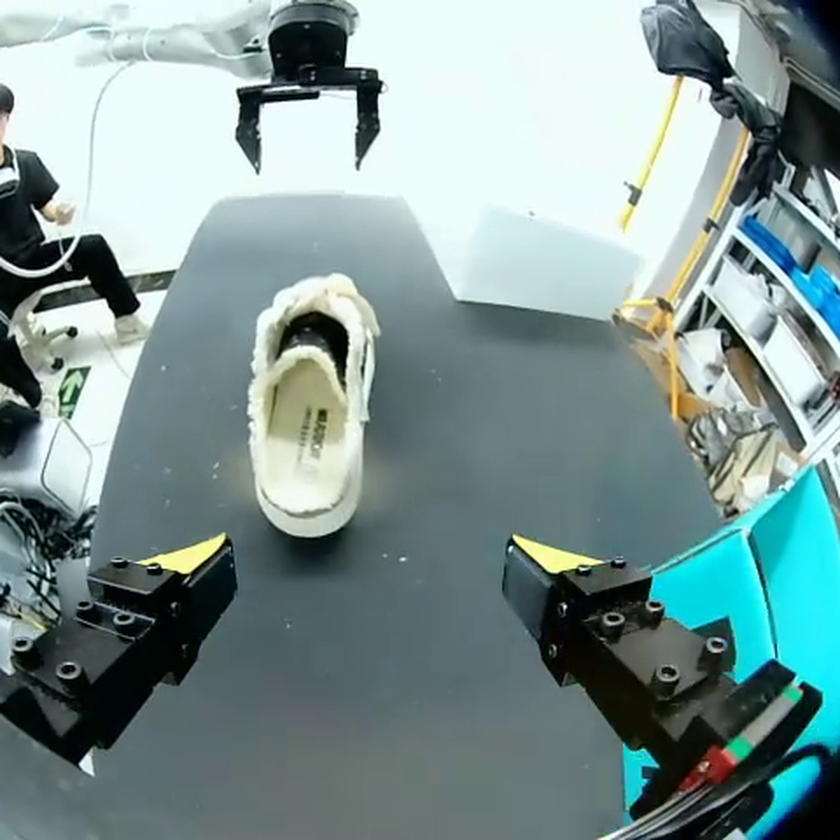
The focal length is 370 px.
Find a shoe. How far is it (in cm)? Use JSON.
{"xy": [314, 340], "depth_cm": 27.9}
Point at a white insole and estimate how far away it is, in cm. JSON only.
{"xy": [307, 468], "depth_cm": 25.0}
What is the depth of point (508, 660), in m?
0.212
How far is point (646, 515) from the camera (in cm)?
29.8
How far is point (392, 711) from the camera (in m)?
0.185
